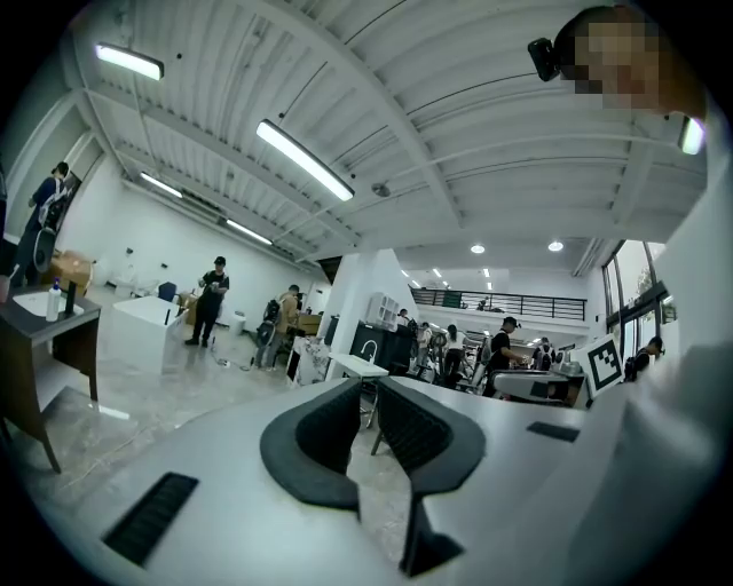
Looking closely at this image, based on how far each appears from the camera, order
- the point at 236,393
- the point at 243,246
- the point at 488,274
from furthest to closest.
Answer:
the point at 488,274 → the point at 243,246 → the point at 236,393

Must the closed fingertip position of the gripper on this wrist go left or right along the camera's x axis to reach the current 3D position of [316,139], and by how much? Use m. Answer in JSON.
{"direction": "left", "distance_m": 0.558}

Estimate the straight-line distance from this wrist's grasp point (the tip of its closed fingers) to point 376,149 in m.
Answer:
2.061

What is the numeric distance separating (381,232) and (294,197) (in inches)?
61.45

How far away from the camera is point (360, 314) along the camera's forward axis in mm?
2905

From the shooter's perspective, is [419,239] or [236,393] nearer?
[236,393]

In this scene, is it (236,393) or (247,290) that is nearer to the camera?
(236,393)

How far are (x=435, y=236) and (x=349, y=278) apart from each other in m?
1.926

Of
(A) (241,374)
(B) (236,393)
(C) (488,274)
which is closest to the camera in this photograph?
(B) (236,393)

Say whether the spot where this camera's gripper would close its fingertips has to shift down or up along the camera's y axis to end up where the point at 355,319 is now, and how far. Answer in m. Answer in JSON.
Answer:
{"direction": "down", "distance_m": 0.387}

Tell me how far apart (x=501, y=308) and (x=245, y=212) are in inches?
360.28

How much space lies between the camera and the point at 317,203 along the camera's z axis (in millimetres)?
2649

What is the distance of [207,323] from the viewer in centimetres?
231.8

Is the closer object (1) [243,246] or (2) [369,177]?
(2) [369,177]

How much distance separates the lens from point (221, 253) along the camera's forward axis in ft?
13.322

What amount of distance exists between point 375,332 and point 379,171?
2226mm

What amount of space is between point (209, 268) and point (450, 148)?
19.240 feet

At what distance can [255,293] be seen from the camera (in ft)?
15.950

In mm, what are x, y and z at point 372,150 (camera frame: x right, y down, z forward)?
(52, -1489, 1504)

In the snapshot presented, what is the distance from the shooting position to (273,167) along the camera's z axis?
6.525ft

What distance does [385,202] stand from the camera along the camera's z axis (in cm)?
227.1

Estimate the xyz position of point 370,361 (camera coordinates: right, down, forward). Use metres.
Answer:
(0.037, 0.927, 2.274)

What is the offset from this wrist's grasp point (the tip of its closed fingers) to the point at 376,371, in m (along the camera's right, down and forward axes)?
(0.096, 0.911, 1.919)

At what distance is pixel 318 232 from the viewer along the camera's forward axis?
3.729 meters

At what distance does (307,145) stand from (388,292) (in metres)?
3.808

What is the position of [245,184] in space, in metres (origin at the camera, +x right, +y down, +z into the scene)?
(-2.209, -1.971, 2.456)

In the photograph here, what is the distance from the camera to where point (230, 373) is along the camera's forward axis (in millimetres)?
2040
